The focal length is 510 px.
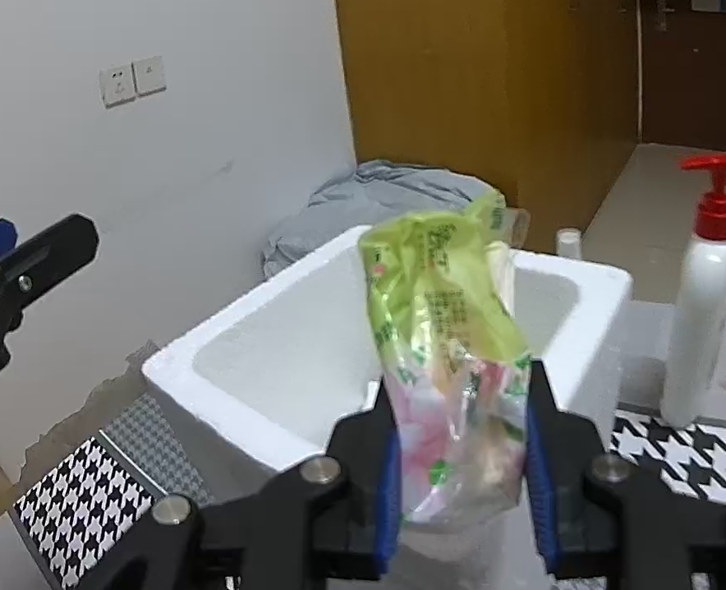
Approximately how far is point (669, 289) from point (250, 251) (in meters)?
1.519

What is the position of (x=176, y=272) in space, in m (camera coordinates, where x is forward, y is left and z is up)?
(1.253, 0.491, 0.049)

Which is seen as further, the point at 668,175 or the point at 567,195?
the point at 668,175

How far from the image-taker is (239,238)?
4.572 ft

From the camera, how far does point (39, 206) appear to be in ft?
3.044

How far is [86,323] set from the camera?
1074 millimetres

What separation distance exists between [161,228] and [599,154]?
2.035 meters

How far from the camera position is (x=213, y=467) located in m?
0.222

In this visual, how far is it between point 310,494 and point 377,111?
5.320ft

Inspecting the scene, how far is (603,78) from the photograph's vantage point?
6.941ft

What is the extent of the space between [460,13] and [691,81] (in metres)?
2.660

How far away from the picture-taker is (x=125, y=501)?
360 millimetres

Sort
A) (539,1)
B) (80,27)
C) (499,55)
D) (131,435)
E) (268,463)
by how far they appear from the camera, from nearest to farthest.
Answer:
(268,463) < (131,435) < (80,27) < (499,55) < (539,1)

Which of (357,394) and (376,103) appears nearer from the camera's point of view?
(357,394)

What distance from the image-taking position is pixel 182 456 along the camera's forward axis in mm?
401

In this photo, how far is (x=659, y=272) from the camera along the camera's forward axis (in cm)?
178.4

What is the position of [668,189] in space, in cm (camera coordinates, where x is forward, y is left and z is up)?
(244.9, -172.6, 58.6)

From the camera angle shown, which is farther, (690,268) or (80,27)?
(80,27)

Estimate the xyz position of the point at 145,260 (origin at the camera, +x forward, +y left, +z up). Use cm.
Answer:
(117.6, 54.7, 7.2)

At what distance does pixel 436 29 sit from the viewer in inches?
51.00

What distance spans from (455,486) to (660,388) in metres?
0.335

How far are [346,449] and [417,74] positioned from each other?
1.496 meters

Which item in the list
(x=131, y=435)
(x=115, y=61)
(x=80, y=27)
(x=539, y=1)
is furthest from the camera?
(x=539, y=1)
